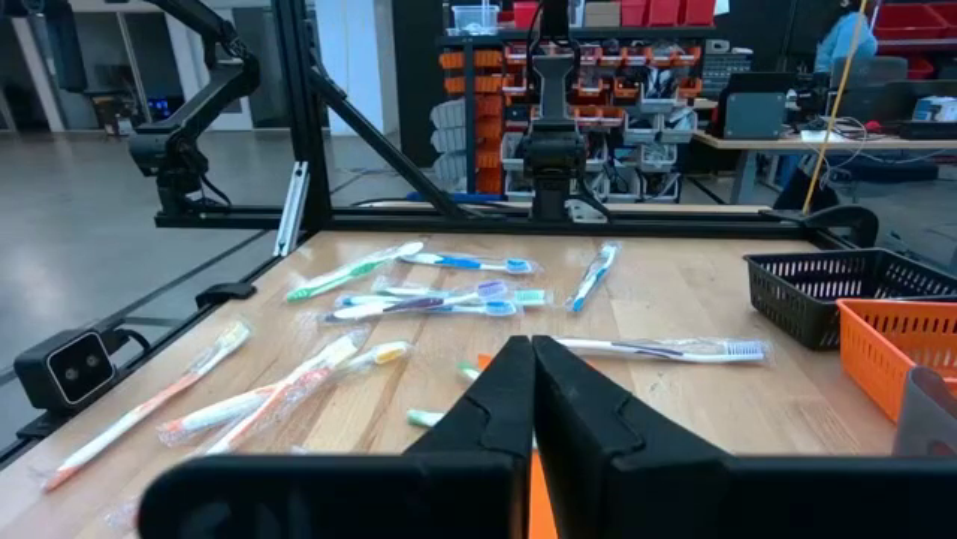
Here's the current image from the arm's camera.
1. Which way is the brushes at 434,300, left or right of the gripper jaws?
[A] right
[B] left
[B]
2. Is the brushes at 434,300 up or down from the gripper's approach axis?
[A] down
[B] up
[A]
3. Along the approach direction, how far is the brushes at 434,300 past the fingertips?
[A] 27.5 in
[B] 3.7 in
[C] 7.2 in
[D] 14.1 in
[D]
